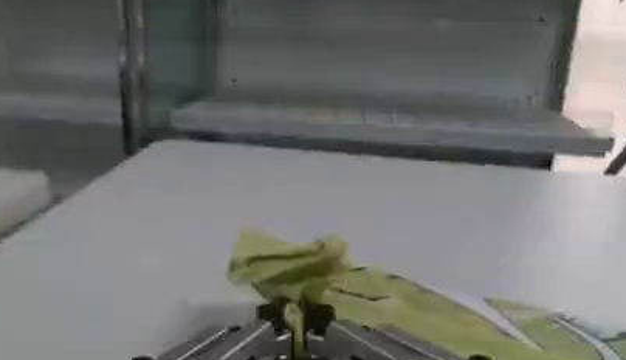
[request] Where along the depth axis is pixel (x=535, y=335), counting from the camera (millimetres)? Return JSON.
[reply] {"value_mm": 288}
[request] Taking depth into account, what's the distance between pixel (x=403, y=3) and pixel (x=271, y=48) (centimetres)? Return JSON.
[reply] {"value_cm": 36.1}
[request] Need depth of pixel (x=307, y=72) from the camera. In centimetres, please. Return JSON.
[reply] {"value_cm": 141.4}
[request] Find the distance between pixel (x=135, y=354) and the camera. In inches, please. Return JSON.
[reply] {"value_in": 9.8}
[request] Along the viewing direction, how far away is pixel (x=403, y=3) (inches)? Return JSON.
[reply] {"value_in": 53.1}
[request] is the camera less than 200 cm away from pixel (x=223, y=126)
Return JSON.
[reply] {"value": true}
